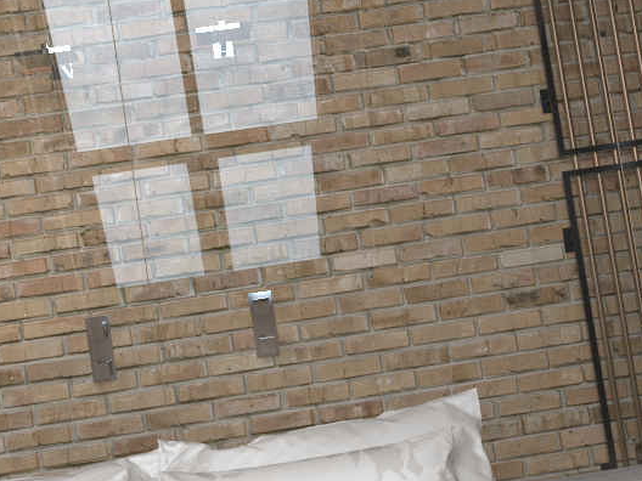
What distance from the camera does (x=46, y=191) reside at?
3043 millimetres

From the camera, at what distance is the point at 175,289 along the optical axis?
10.0ft

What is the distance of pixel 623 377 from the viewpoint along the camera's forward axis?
3143mm

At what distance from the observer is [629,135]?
4188 mm

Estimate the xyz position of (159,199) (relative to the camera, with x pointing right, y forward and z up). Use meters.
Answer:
(-0.46, 3.07, 0.12)

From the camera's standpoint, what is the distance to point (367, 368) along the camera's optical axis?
309cm

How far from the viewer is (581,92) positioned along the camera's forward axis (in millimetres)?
3180

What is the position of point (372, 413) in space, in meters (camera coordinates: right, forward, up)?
(0.15, 3.08, -0.49)

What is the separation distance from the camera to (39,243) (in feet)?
9.95

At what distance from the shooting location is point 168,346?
10.00 feet

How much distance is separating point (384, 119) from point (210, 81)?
1.69 feet

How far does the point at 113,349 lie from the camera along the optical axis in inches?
119

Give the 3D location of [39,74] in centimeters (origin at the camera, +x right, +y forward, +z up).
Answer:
(-81, 306, 48)

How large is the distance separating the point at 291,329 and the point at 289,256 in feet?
0.68

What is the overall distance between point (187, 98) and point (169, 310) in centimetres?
61

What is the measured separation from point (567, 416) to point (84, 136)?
1599mm

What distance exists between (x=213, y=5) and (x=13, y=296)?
3.32 ft

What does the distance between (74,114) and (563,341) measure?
1.55m
